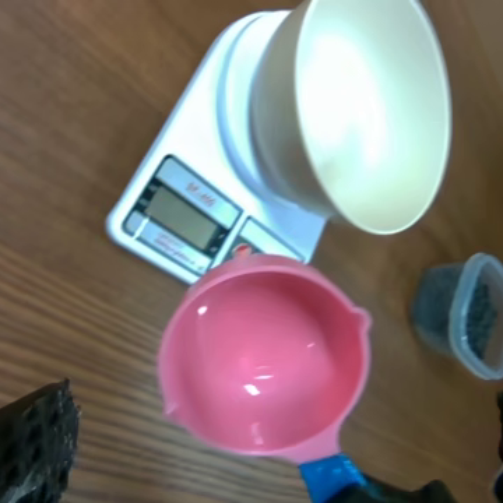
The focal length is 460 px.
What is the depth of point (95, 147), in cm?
26.9
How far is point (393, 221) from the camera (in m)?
0.319
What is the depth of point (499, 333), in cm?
57.0
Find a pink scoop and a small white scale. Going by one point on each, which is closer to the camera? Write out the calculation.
Pink scoop: pixel (263, 351), depth ≈ 18.2 cm
Small white scale: pixel (199, 211), depth ≈ 29.6 cm
Compare the depths: 18.2 < 29.6
Closer: pink scoop
